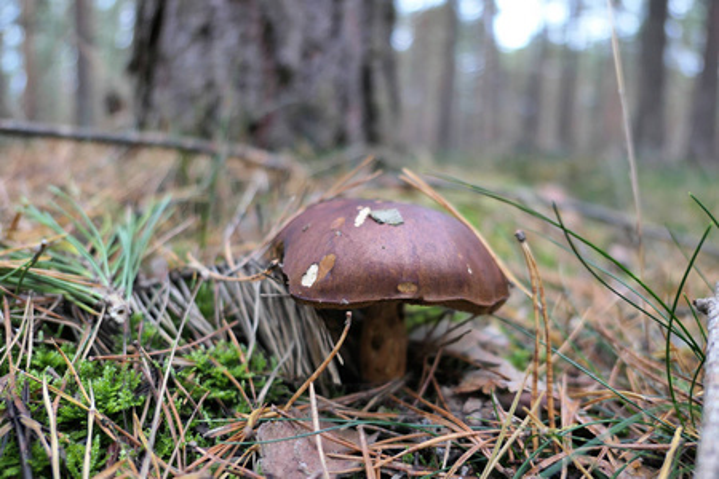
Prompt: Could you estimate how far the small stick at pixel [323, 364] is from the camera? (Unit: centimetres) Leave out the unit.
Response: 16.6

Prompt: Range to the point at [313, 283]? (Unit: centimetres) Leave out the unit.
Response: 17.3

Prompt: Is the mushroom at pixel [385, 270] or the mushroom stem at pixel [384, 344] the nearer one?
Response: mushroom

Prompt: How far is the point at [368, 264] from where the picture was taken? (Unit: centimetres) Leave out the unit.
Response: 17.1

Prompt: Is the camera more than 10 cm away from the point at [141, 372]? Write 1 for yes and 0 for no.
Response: 1

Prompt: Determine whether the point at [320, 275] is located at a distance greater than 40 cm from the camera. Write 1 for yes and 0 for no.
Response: 0

